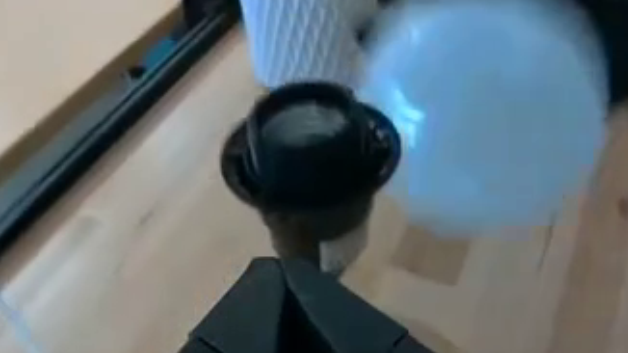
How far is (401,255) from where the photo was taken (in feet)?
1.39

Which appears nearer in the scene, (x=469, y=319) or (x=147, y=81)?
(x=469, y=319)

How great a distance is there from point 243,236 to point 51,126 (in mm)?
308

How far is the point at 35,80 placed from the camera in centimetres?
68.8

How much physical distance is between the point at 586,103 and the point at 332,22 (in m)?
0.31

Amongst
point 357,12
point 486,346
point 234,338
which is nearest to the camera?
point 234,338

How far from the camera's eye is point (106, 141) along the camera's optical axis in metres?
0.55

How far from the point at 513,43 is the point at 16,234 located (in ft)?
1.32

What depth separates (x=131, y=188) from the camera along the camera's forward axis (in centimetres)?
50.4

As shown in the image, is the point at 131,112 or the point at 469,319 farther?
the point at 131,112

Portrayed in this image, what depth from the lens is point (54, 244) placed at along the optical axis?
46.5 centimetres

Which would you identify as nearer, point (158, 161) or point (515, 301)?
point (515, 301)

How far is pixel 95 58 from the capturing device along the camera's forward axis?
70.6 cm

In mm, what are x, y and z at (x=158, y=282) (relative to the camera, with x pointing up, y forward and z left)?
(-74, 427, 109)

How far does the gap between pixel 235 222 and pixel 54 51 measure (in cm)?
41.7

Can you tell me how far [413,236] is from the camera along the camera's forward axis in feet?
1.43

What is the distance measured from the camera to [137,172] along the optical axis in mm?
519

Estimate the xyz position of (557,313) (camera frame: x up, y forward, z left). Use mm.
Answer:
(-79, 382, -139)

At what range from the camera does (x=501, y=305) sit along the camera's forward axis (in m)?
0.39

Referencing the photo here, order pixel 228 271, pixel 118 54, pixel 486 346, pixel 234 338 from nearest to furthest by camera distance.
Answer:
pixel 234 338 → pixel 486 346 → pixel 228 271 → pixel 118 54

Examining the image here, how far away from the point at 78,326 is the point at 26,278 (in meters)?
0.07

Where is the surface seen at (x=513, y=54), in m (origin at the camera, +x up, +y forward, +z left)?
(0.043, 0.232, -0.069)

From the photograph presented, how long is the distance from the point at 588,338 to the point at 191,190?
0.29 m
